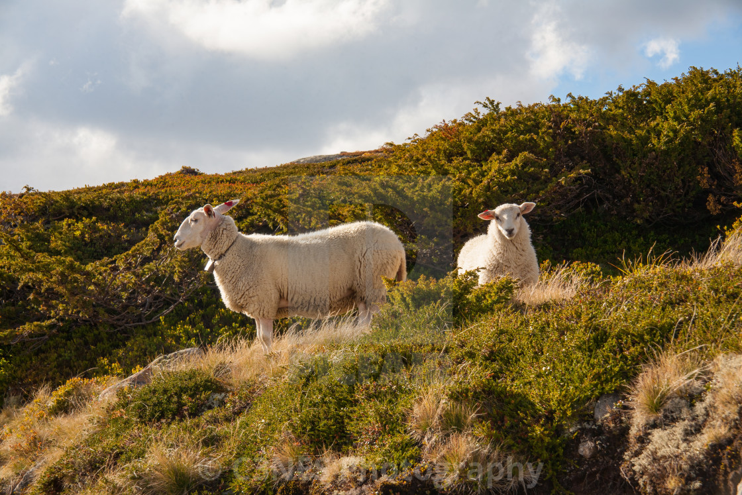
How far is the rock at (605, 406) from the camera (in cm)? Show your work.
Endpoints: (615, 393), (596, 419)
Physical span: about 26.1 cm
Span in pixels = sqrt((615 - 596)^2 + (419 - 393)^2) = 32 px
Focal length: about 990 px
Distance = focal length * physical span / span in pixels = 990 * 26.1 / 32 = 807.5 cm
